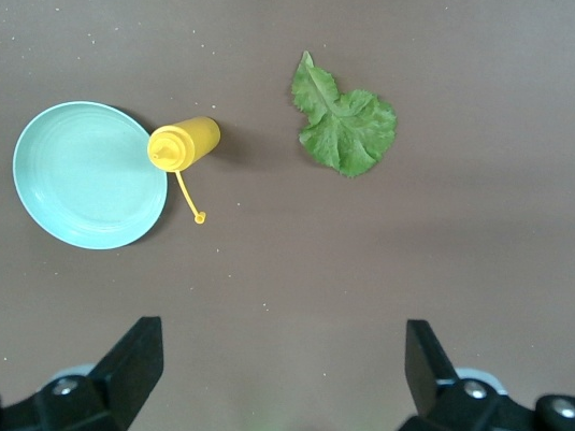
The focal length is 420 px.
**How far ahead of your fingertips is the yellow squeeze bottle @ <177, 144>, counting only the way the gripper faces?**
~25.2 cm.

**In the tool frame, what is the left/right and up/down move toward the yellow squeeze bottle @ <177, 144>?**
Left by 12.1 cm / up by 6.4 cm.

